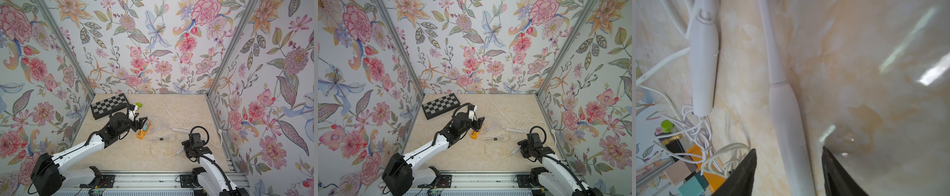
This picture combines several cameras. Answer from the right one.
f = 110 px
Work out how far the white electric toothbrush at 785,119 is from the camera's viewpoint. Roughly is fine. Answer: 85 mm
In the actual world, the white electric toothbrush at 785,119 is how far from the surface at 846,110? Roughly is fine. Answer: 44 mm
What distance is the surface at 746,26 from the camera at? Roughly is fine. Answer: 96 mm
What depth does the camera see the surface at 896,79 at? Roughly is fine. Answer: 57 mm
What distance separates the surface at 727,121 from the surface at 755,136? Roughly is fine. Answer: 63 mm
